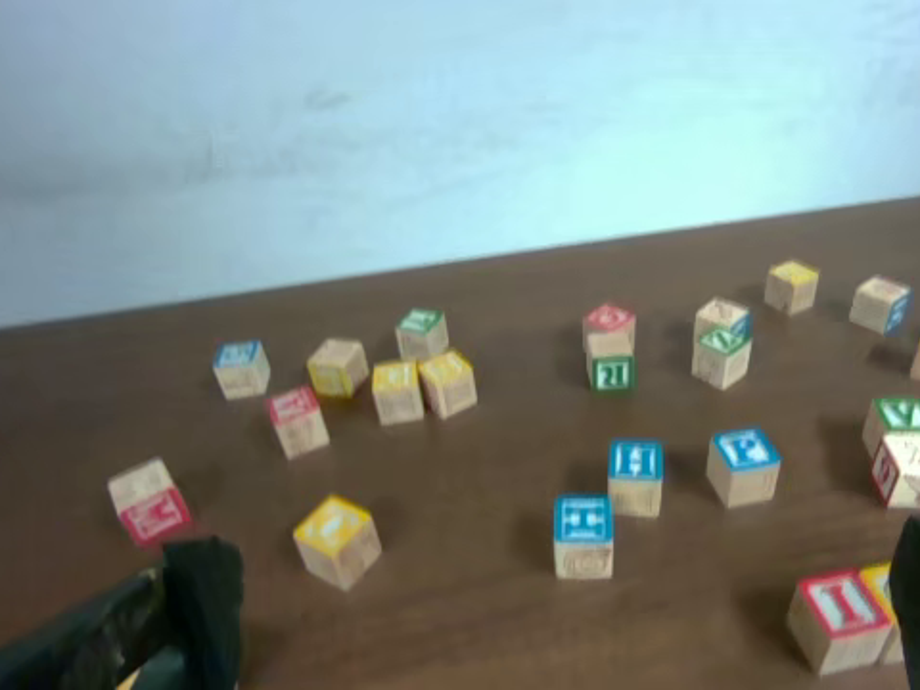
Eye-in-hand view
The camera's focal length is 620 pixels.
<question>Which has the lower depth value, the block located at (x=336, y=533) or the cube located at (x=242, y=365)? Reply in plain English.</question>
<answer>From the camera's viewpoint, the closer of the block located at (x=336, y=533) and the cube located at (x=242, y=365) is the block.</answer>
